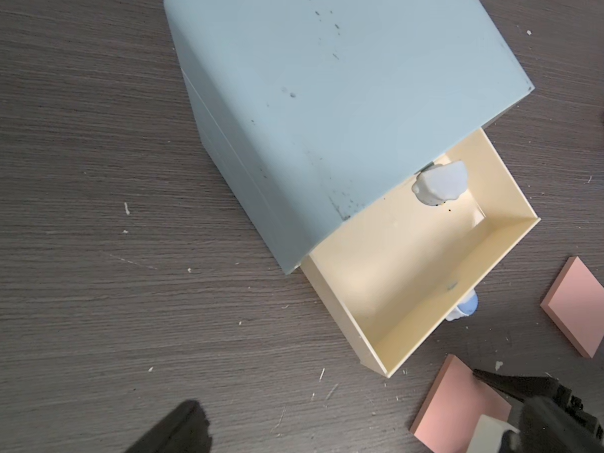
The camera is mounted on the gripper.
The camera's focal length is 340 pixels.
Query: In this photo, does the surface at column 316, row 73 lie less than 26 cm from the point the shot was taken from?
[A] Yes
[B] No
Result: [A] Yes
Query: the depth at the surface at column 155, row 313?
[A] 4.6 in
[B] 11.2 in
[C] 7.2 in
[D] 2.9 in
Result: [B] 11.2 in
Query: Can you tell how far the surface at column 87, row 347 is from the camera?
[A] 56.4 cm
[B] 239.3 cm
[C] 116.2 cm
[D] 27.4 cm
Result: [D] 27.4 cm
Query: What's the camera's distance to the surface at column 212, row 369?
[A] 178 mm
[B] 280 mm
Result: [B] 280 mm
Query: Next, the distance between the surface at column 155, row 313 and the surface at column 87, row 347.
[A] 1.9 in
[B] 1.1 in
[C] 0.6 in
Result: [A] 1.9 in
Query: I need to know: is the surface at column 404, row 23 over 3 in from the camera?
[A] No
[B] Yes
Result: [B] Yes
